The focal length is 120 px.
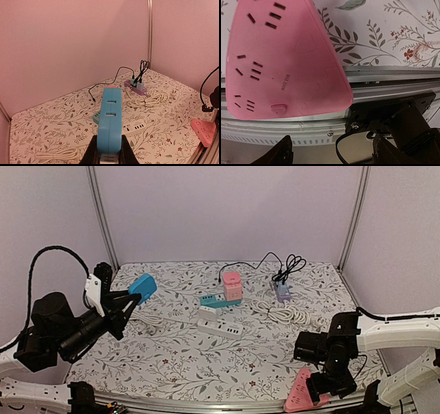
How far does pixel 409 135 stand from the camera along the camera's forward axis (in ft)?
0.41

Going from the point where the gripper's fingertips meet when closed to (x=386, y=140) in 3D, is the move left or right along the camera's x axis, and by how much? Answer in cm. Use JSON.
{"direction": "right", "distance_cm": 4.2}

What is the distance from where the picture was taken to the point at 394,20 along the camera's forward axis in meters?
0.09

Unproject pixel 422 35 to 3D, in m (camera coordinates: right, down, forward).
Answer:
(0.113, -0.056, 0.106)

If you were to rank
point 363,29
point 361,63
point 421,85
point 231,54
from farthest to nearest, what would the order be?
1. point 421,85
2. point 361,63
3. point 363,29
4. point 231,54

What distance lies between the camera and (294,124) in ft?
0.52

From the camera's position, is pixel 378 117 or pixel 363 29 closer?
pixel 363 29

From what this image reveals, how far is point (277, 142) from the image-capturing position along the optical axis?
0.19 meters

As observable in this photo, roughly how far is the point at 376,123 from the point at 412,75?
4.04 inches

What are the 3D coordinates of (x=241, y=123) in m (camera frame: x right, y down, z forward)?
(-0.148, 0.069, 0.144)

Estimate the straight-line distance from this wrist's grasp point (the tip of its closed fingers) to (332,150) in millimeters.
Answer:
185

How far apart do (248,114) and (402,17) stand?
0.19 meters

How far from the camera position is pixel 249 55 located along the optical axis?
6.4cm

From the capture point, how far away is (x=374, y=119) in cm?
18.0

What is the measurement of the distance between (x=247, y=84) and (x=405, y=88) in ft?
0.70

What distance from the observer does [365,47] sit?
0.11m

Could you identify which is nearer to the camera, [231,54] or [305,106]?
[231,54]

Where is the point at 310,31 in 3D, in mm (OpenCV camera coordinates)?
(-12, -29, 64)

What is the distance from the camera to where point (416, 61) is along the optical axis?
12.7 centimetres

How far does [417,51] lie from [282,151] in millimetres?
180

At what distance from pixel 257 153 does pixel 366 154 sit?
331 mm

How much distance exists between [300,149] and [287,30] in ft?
0.79

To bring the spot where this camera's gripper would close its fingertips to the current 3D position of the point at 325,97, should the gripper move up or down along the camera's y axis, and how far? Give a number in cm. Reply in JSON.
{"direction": "up", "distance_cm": 3.9}

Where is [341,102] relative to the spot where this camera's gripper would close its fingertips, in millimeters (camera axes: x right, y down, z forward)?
(8, -34, 9)

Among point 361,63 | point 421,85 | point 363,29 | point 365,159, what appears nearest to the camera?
point 363,29

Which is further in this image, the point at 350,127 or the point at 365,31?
the point at 350,127

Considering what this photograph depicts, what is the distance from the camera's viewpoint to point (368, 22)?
92 mm
